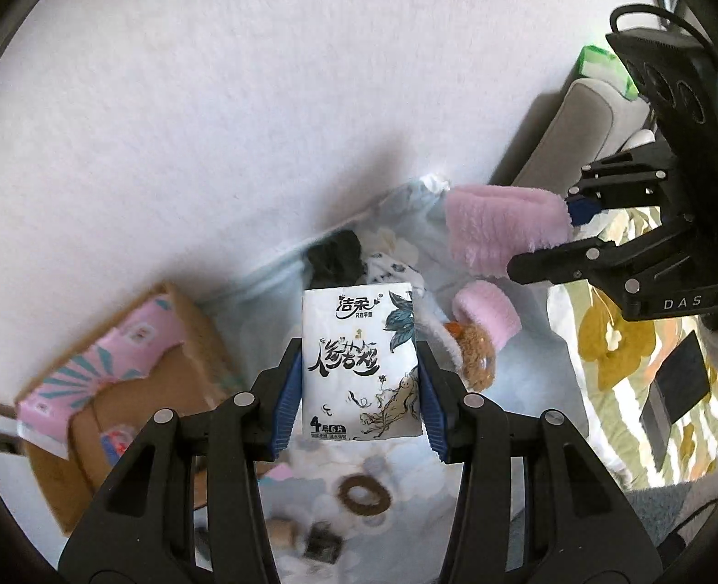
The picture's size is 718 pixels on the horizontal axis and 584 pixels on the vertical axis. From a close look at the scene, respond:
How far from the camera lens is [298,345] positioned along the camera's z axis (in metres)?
0.113

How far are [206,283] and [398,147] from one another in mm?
250

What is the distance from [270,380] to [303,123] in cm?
18.5

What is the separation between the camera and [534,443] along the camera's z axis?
63 mm

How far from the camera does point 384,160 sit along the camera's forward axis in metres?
0.279

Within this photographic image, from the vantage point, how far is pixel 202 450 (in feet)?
0.214

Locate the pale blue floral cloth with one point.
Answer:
(533, 362)

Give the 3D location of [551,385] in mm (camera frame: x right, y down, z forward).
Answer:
(256, 122, 293)

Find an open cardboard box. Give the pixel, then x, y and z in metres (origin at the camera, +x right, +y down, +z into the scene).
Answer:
(131,390), at (-0.273, 0.117, 0.238)

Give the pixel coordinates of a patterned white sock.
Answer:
[392, 271]

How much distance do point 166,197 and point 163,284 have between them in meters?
0.088

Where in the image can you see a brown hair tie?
[364,493]

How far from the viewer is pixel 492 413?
0.233 ft

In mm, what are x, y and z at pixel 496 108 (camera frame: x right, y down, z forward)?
(186, -248, 287)

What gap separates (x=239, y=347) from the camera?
11.51 inches

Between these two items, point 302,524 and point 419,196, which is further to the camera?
point 419,196

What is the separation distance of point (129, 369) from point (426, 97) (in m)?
0.429

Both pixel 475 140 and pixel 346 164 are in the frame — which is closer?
pixel 346 164

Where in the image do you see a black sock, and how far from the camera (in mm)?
(337, 257), 310 mm

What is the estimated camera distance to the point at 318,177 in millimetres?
245

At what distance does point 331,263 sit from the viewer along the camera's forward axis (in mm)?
312

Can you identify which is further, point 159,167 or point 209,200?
point 209,200

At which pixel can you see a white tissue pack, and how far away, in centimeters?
(360,358), 10.8 centimeters
